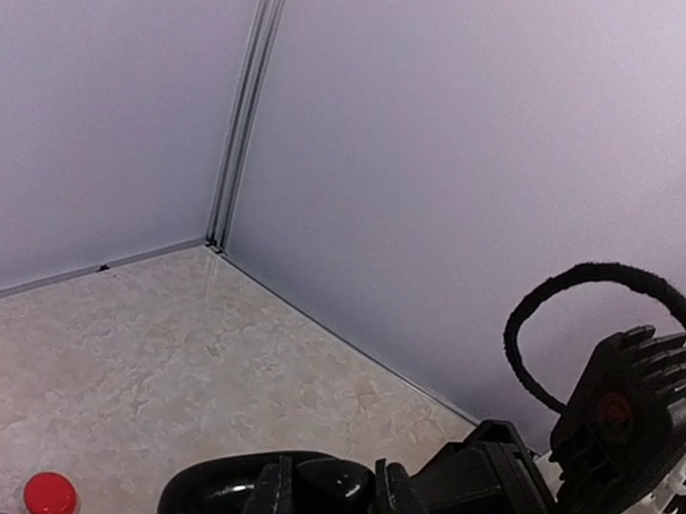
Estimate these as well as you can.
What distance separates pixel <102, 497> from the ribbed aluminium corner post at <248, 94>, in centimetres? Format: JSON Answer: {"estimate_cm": 66.6}
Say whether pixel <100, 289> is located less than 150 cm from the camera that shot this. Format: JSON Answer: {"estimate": true}
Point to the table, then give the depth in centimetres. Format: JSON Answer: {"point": [166, 357], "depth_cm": 54.3}
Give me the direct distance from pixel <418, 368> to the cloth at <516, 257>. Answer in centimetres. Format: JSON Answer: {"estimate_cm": null}
